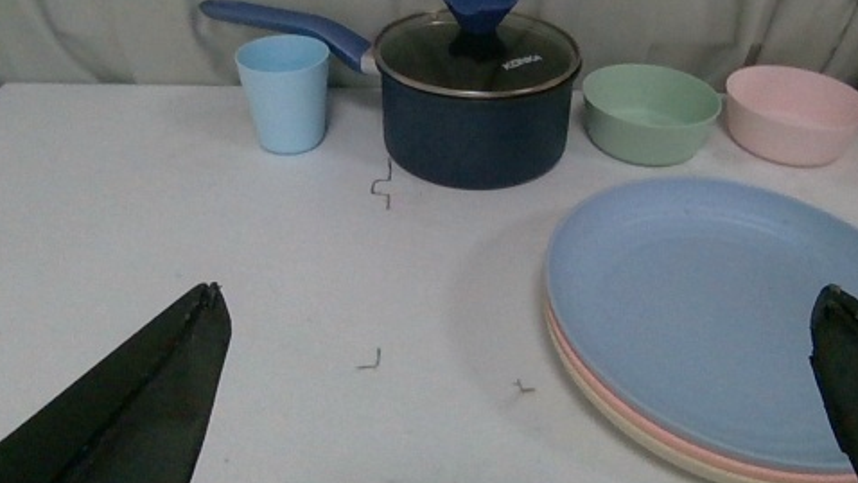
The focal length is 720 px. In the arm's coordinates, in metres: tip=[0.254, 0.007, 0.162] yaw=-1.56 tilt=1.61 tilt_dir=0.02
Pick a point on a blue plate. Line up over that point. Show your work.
Blue plate: at (684, 282)
Spot straight below the gripper: below the picture
Error right in the picture ~ 0.158 m
Error up in the picture ~ 0.289 m
Picture right, in the arm's axes = (cos(yaw), sin(yaw)) = (cos(-1.56), sin(-1.56)) = (0.011, -1.000)
Picture up, in the arm's axes = (-sin(yaw), cos(yaw)) = (1.000, 0.011)
Move = error right * picture right + error up * picture up = 0.158 * (0.011, -1.000) + 0.289 * (1.000, 0.011) = (0.291, -0.155) m
Goal = tip + move = (0.254, 0.007) + (0.291, -0.155) = (0.545, -0.148) m
Length of the move = sqrt(0.291**2 + (-0.155)**2) = 0.330 m
Lined up before moving (within 0.02 m)? 0.330 >= 0.02, so no
